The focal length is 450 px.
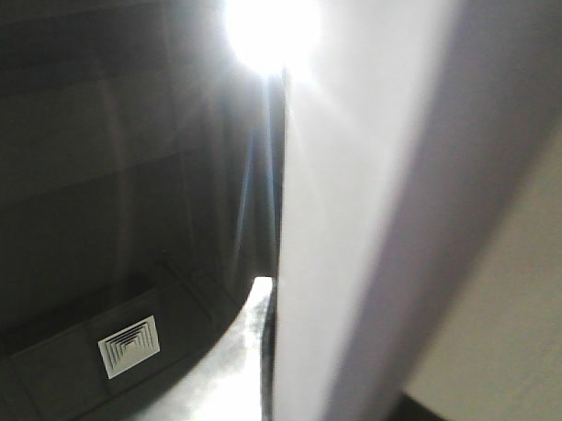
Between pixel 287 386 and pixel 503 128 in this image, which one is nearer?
pixel 503 128

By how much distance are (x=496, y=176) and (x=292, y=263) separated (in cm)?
3.6

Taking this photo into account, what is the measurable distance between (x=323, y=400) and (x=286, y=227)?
27mm

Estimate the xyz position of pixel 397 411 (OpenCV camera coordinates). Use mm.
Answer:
(18, 31, 72)

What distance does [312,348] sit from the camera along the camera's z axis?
6.8 centimetres

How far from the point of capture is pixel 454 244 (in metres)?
0.070

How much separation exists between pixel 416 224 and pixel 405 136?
0.45 inches

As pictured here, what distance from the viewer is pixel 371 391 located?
7.0 centimetres

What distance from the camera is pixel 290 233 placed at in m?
0.074

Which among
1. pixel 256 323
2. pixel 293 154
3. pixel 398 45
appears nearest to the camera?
pixel 398 45

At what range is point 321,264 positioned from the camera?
62 mm

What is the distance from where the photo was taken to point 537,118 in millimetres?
70

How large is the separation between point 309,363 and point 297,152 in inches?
1.26

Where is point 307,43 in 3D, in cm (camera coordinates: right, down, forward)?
(0.3, -2.0, 5.4)

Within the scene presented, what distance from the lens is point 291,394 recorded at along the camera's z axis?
7.2 centimetres

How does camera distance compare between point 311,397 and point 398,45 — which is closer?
point 398,45

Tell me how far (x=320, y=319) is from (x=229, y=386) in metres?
0.022

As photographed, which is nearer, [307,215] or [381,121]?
[381,121]

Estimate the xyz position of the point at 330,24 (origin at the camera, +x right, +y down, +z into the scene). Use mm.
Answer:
(5, -20, 49)

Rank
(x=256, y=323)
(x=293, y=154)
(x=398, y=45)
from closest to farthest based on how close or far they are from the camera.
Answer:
(x=398, y=45) < (x=293, y=154) < (x=256, y=323)

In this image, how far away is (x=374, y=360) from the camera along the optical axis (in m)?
0.067

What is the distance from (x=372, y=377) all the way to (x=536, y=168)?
238mm

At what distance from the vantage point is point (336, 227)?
56 mm
